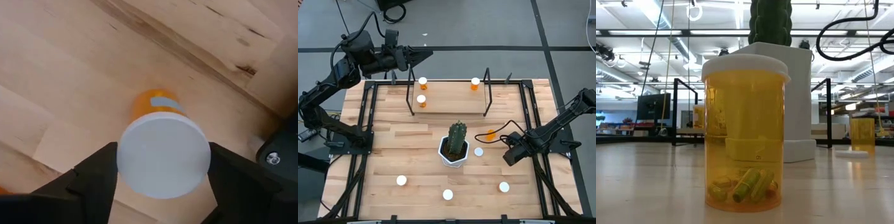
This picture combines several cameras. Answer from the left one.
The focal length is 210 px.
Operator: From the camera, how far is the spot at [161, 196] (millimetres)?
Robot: 99 mm.
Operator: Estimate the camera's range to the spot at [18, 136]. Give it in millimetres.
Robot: 163 mm.
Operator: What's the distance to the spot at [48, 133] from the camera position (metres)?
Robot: 0.163 m.
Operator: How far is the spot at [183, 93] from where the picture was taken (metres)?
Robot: 0.156 m.
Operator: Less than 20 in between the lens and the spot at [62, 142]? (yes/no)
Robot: Yes.
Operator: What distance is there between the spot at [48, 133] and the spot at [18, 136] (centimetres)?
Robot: 2.5 cm.
